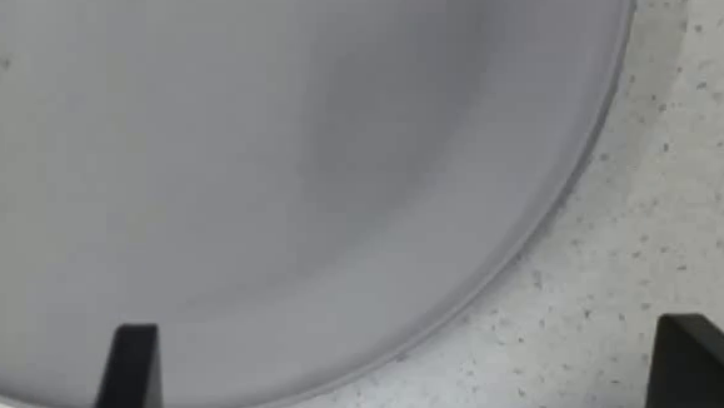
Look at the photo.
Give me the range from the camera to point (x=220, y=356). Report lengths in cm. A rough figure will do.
29 centimetres
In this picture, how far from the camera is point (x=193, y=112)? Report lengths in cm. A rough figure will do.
27 centimetres
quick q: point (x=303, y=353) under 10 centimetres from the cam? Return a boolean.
false
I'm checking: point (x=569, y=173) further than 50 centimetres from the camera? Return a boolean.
false
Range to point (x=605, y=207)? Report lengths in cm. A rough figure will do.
30 centimetres
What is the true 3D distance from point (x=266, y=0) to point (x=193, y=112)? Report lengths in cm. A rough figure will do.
4 centimetres
